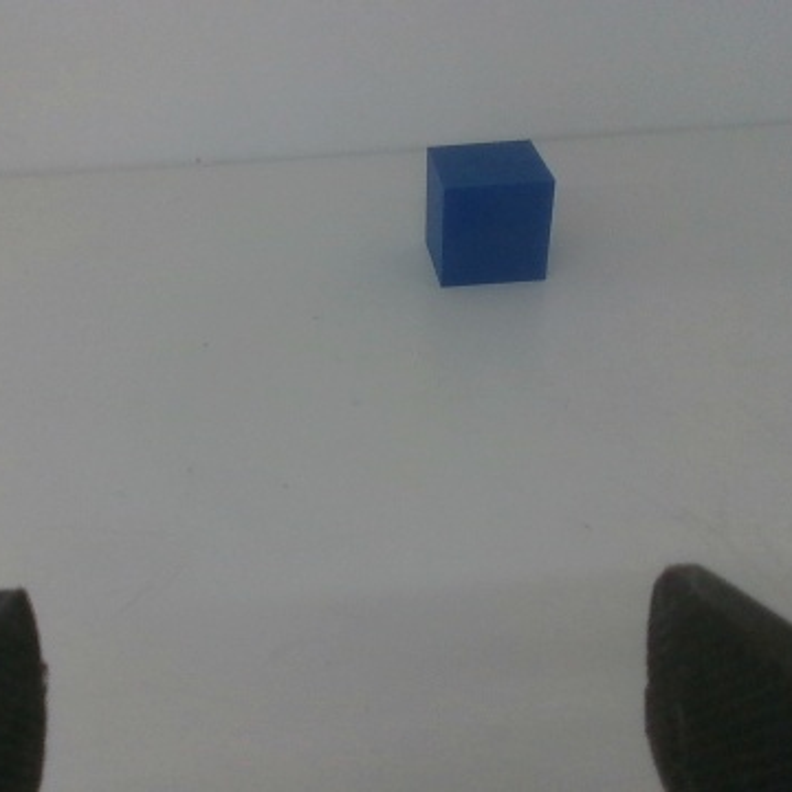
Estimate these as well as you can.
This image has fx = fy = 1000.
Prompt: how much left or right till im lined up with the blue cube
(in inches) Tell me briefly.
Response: From here, 3 inches to the right.

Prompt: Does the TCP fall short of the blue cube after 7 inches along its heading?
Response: yes

